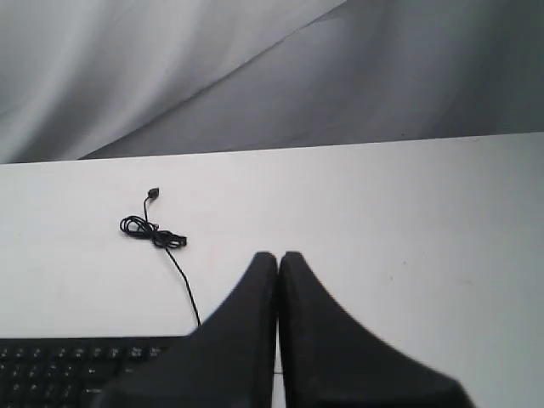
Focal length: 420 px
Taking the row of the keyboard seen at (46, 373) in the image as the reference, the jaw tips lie above it.
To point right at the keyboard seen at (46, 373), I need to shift 21.8 centimetres to the left and 24.0 centimetres down.
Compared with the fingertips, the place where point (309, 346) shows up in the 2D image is lower.
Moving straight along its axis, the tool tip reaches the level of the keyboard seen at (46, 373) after 22.3 centimetres.
